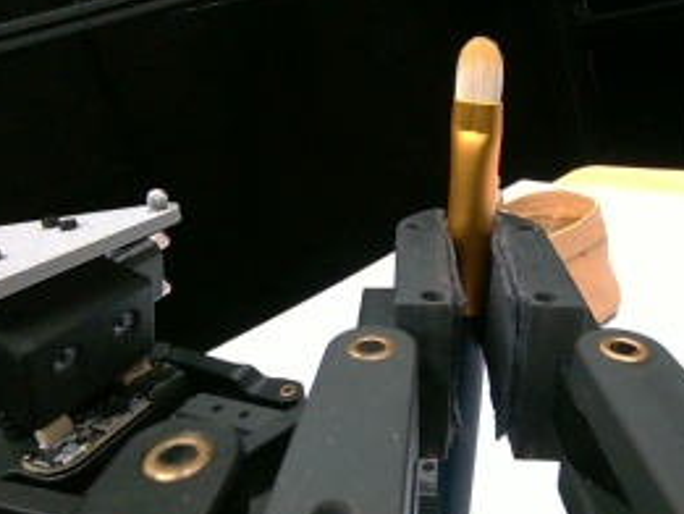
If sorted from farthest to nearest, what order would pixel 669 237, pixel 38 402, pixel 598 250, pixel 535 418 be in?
pixel 669 237
pixel 598 250
pixel 38 402
pixel 535 418

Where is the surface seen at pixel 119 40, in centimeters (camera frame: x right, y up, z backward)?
(-34.5, 33.9, -92.8)

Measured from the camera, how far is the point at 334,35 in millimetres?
1079

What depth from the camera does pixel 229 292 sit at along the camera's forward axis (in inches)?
42.67

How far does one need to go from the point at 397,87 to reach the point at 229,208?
423 mm

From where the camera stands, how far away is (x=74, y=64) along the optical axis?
0.91 m

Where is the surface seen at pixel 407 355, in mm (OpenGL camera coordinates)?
(8, -12, -70)

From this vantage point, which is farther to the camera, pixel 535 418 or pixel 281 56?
pixel 281 56

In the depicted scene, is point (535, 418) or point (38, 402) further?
point (38, 402)

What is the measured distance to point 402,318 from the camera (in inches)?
3.08

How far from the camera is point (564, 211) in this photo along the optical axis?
14.05 inches

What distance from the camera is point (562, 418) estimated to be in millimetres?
76

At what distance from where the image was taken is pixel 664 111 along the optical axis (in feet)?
4.22

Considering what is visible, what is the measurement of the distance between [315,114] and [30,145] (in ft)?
1.52

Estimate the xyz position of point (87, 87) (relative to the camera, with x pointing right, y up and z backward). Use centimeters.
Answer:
(-38.7, 26.1, -92.1)

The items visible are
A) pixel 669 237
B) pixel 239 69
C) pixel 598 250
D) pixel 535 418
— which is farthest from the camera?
pixel 239 69

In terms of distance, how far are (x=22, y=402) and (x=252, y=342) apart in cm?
35.0

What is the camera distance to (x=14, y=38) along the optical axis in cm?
85.2

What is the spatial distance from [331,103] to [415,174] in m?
0.24

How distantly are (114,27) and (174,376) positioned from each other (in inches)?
34.72

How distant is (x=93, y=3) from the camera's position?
34.51 inches

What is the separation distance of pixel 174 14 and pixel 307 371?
2.475 feet
